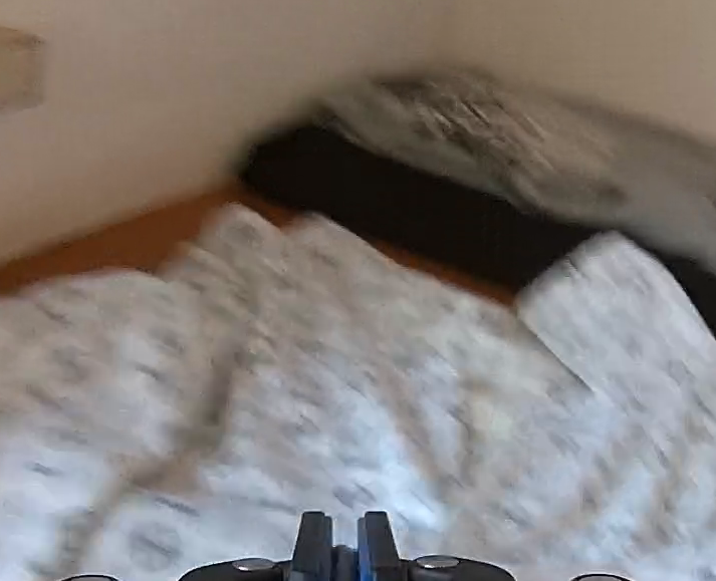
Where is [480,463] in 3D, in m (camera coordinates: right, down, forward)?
(0.042, 0.059, 0.251)

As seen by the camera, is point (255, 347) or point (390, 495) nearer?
point (390, 495)

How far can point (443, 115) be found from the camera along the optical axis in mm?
540

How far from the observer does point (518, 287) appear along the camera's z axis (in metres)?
0.405

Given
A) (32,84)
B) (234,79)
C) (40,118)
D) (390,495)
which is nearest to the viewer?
(390,495)

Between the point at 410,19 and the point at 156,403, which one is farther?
the point at 410,19

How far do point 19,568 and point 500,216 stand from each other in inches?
13.49

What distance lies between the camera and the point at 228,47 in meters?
0.426

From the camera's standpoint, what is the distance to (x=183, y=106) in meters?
0.411

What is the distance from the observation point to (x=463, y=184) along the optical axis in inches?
18.38

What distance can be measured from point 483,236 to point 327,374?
178 millimetres

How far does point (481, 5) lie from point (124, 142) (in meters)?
0.467

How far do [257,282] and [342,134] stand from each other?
8.34 inches

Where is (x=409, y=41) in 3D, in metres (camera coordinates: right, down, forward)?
(0.045, -0.219, 0.637)

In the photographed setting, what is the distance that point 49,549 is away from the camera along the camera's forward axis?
0.172 meters

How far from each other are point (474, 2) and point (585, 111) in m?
0.170

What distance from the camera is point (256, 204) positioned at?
0.454 meters

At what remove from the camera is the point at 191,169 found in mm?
440

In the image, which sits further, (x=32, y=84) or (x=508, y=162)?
(x=508, y=162)

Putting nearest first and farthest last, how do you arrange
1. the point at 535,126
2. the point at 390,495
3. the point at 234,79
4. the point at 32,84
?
the point at 390,495
the point at 32,84
the point at 234,79
the point at 535,126

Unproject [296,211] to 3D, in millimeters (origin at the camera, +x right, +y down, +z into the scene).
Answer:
(-37, -48, 454)

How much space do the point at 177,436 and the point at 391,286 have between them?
0.147 m

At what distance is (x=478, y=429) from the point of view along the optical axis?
0.902 feet
